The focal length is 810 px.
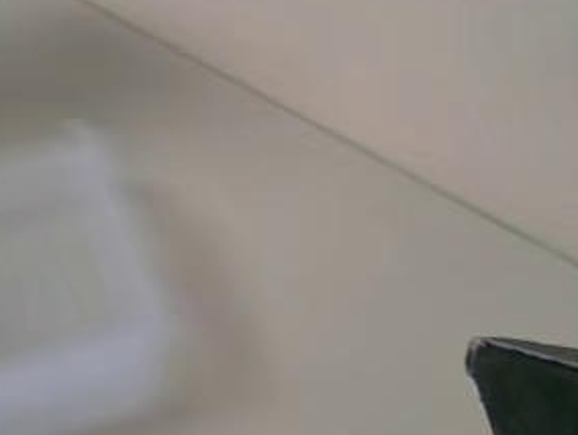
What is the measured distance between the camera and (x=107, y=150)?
0.939 feet

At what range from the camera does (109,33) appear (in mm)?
342

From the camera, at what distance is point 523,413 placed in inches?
3.73

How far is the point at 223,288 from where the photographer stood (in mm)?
248

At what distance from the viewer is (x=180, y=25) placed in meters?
0.349

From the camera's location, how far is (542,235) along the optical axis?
282mm

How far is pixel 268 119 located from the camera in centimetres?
31.1

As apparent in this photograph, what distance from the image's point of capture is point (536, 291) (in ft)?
0.870

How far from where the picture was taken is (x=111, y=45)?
0.336 m
